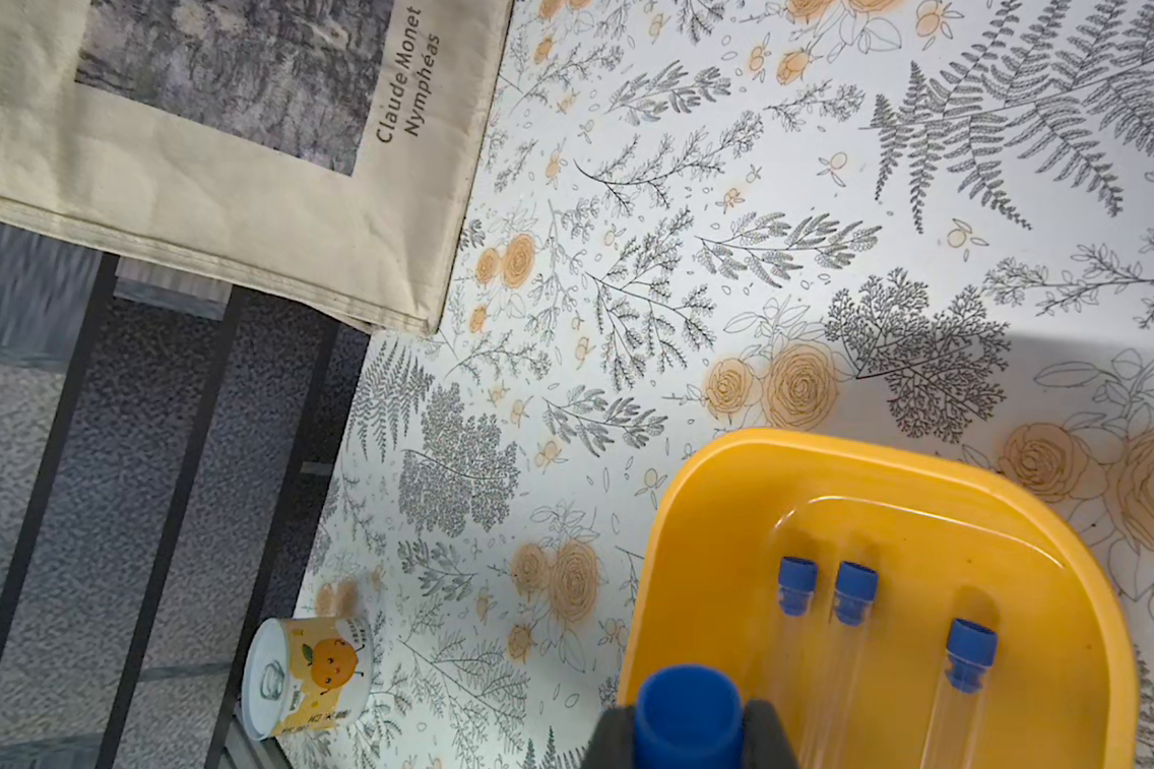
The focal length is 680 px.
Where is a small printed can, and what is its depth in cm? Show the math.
Pixel: (306, 677)
Endpoints: (243, 680), (367, 674)
Size in the image = √((367 - 243)² + (680 - 674)²) = 124 px
Actual size ≈ 8.6 cm
Depth = focal length · actual size / size in the image = 680 · 8.6 / 124 = 47.2 cm
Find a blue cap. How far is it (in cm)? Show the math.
Pixel: (692, 702)
Endpoints: (634, 768), (742, 768)
Size in the image = 742 - 634 = 108 px
Actual size ≈ 1.3 cm
Depth = focal length · actual size / size in the image = 680 · 1.3 / 108 = 8.2 cm
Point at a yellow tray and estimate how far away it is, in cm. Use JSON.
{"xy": [969, 550], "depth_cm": 25.0}
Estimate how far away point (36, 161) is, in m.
0.43
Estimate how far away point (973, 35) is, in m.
0.30
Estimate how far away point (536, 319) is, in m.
0.47
